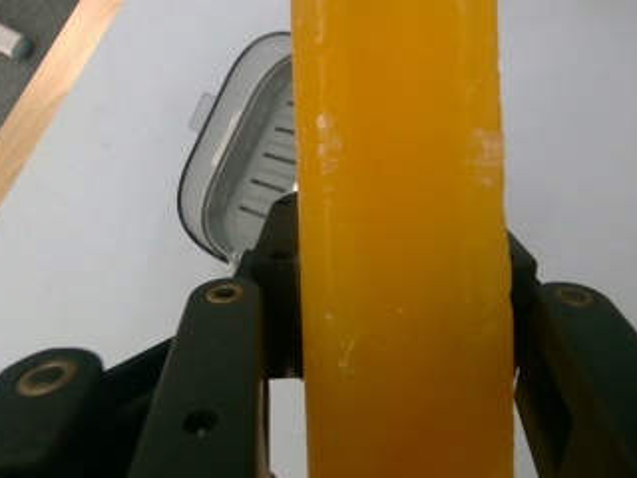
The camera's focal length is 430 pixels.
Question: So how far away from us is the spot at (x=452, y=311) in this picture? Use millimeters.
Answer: 71 mm

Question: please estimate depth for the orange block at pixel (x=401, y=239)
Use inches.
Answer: 2.8 in

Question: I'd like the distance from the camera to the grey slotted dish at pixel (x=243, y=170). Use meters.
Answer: 0.238 m

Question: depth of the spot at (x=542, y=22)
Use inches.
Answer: 9.8 in

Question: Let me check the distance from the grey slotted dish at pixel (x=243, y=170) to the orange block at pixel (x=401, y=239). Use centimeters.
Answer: 17.9 cm

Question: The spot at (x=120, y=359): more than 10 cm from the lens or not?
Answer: Yes

